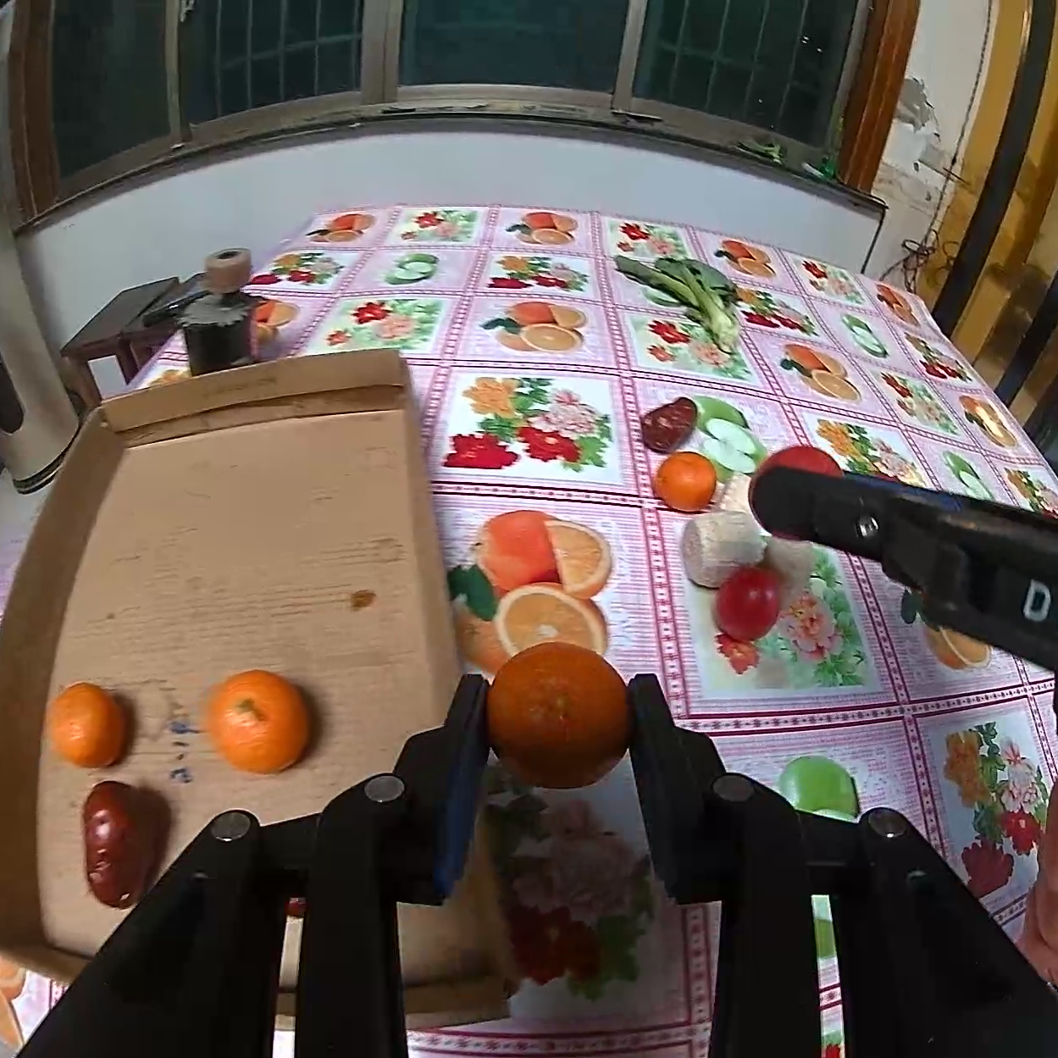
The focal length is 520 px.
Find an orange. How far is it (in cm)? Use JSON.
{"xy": [556, 701], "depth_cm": 10.4}
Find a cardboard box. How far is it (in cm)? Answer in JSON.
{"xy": [213, 525], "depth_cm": 22.0}
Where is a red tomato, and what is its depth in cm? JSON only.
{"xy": [750, 598], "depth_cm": 20.6}
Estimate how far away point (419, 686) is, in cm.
19.1
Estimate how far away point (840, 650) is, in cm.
22.6
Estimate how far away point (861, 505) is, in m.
0.106
